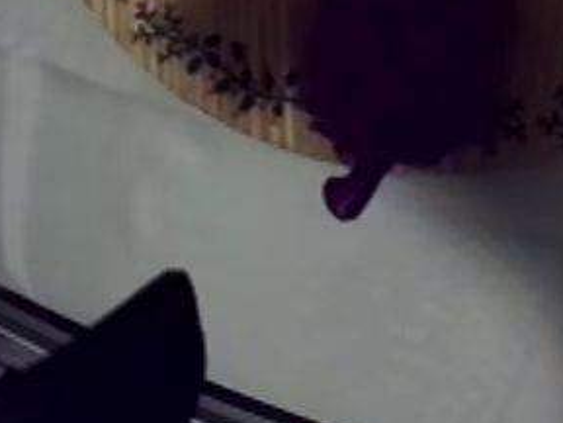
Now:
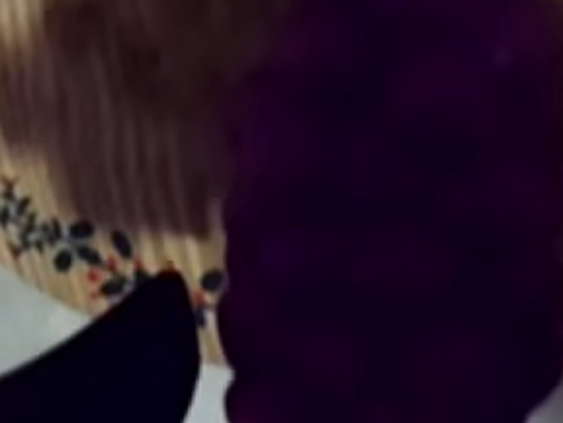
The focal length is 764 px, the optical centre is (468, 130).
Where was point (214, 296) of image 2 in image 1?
[292, 90]
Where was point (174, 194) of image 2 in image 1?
[280, 21]
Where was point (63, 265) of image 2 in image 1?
[193, 68]
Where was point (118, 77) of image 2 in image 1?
out of view
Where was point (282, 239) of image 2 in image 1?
out of view
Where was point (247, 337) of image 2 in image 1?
[321, 40]
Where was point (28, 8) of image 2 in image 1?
out of view
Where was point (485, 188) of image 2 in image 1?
out of view
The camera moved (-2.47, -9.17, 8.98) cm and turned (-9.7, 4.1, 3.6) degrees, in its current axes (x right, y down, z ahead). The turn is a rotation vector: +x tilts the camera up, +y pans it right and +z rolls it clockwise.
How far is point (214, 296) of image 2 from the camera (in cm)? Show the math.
Same point in image 1: (292, 90)
Lens distortion: too large to triangulate
Depth ≈ 16.7 cm
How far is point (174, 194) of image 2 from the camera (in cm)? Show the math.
Same point in image 1: (280, 21)
Lens distortion: too large to triangulate
Depth ≈ 15.6 cm
